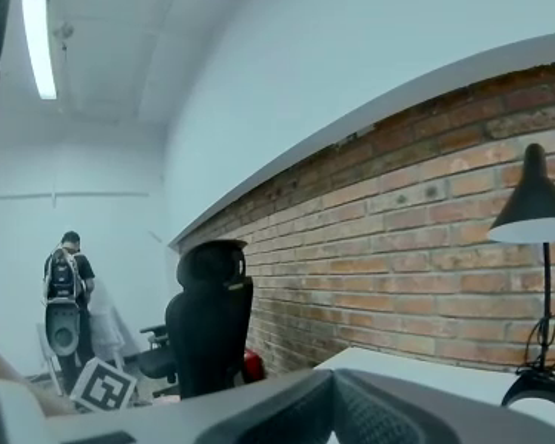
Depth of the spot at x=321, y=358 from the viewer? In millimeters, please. 772 millimeters
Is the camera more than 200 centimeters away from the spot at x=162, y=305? yes
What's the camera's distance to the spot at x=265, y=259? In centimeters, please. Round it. 112 centimeters
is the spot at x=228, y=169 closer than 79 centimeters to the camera no
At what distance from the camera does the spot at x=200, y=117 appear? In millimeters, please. 1731 millimeters
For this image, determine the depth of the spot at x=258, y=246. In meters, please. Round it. 1.18 meters
